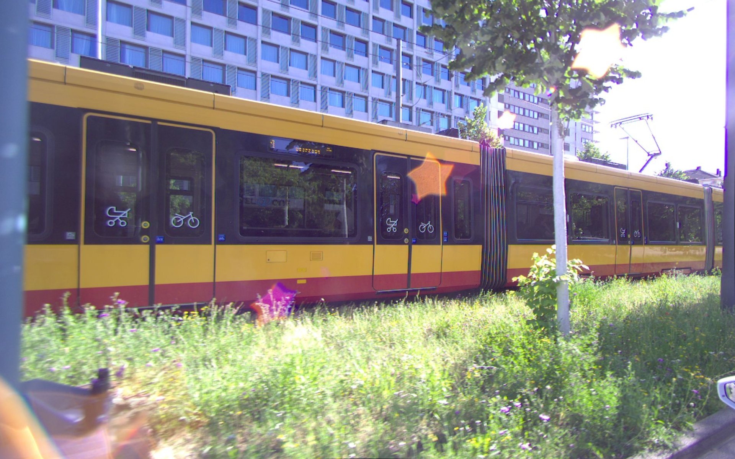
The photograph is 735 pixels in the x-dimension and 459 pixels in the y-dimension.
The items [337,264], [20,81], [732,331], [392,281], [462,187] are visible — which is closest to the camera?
[20,81]

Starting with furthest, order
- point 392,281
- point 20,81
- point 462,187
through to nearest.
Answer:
point 462,187, point 392,281, point 20,81

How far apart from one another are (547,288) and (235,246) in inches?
165

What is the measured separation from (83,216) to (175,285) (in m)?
1.32

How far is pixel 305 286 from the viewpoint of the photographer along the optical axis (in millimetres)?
5997

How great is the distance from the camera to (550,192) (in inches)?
174

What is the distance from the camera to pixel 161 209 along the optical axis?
4.97m

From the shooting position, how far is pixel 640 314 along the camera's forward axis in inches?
223

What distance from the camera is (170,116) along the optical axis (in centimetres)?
509

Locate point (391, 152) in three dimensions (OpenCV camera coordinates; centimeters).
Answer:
(39, -139, 684)

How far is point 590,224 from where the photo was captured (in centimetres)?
1005

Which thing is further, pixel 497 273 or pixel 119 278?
pixel 497 273

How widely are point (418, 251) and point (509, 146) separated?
135 inches

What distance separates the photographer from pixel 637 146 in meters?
13.7

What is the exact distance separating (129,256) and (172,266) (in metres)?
0.51

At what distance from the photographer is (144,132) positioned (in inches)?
194

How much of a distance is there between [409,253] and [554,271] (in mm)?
2910

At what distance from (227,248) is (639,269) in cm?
1188

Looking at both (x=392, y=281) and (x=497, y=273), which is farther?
(x=497, y=273)

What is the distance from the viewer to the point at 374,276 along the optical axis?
659cm

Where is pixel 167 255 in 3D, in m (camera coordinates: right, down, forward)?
(-2.71, 0.29, 5.02)

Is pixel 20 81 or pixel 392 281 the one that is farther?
pixel 392 281

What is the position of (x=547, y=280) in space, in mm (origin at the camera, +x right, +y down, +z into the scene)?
(2097, 548, 4465)
